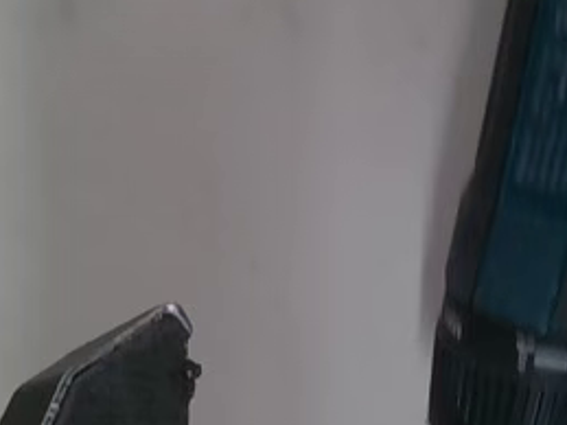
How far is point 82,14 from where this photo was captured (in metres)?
0.182

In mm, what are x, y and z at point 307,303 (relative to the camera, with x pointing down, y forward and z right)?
(19, 181, 5)

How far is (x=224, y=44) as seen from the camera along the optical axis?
0.574 feet

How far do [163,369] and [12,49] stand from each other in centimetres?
11.0

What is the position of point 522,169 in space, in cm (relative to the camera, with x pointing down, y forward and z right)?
(-0.7, 13.0, 3.7)

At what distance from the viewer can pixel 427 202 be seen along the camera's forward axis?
17.0 centimetres

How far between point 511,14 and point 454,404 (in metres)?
0.064

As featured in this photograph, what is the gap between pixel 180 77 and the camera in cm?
17.9

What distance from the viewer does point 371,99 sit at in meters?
0.169

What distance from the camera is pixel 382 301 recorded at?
6.95 inches

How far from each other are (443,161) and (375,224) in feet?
0.063

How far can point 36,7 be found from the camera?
7.28 inches

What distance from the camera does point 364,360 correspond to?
180mm

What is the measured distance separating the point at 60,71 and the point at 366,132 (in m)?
0.067

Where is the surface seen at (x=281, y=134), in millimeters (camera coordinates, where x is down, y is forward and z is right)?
(-16, 176, 0)

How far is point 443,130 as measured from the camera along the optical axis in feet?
0.545

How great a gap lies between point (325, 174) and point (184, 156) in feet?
0.099
